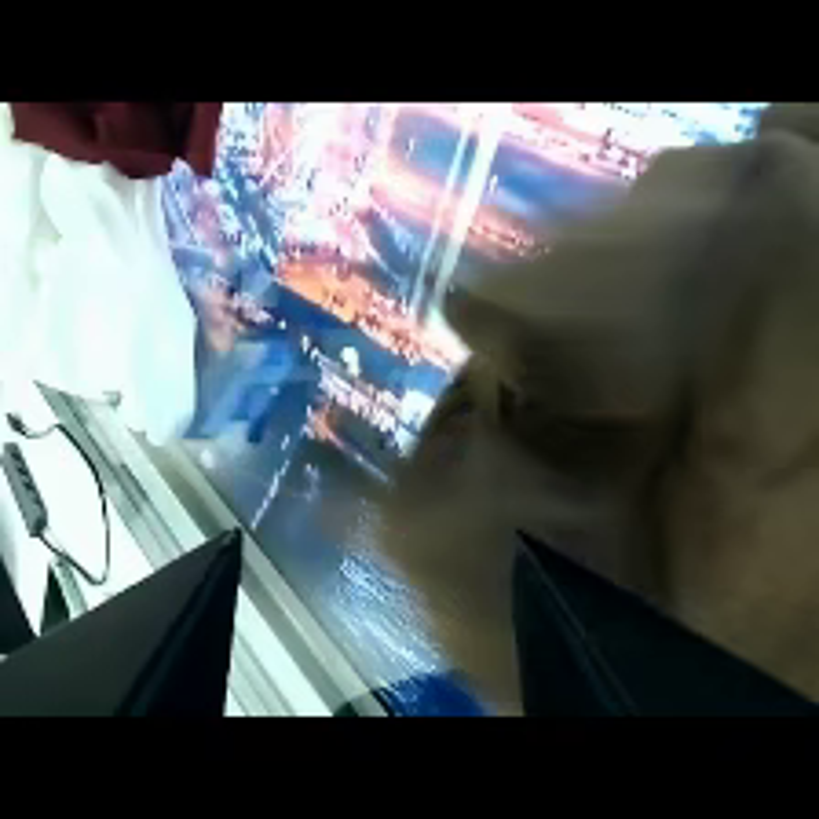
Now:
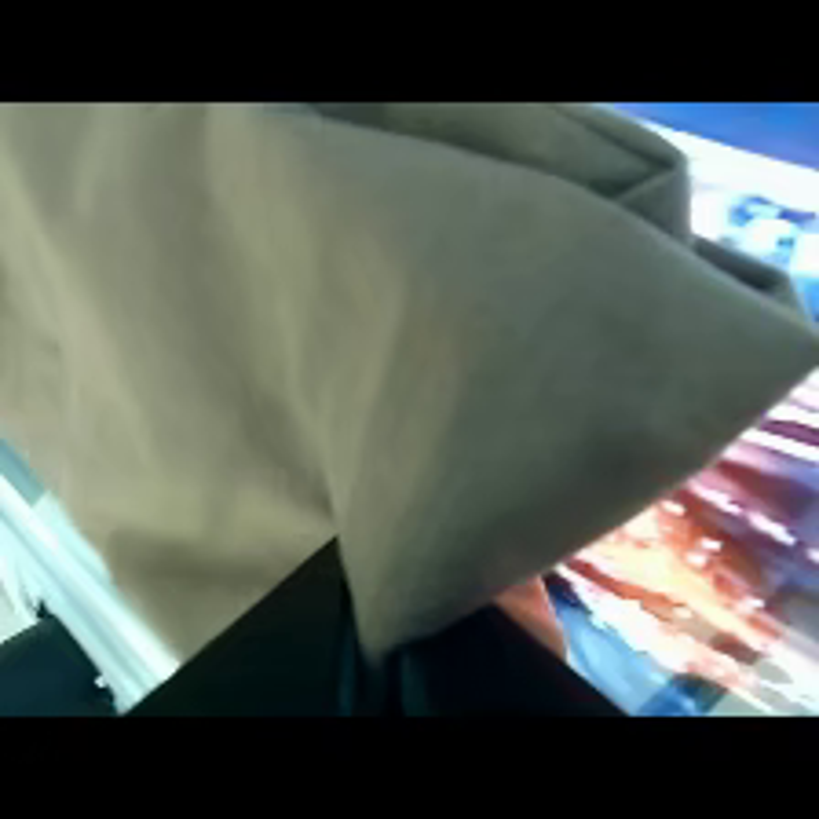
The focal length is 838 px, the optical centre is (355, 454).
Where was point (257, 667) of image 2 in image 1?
on the gripper
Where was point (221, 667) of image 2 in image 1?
on the gripper
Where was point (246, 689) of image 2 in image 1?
on the gripper
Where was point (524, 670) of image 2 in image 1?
on the gripper
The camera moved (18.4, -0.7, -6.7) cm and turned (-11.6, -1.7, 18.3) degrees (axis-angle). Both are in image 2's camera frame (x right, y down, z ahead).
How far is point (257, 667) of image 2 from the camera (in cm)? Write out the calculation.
Match in image 1: it moves with the camera, so can't triangulate
Depth by eye ≈ 10.8 cm
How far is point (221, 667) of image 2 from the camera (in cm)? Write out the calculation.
Match in image 1: it moves with the camera, so can't triangulate
Depth by eye ≈ 10.9 cm
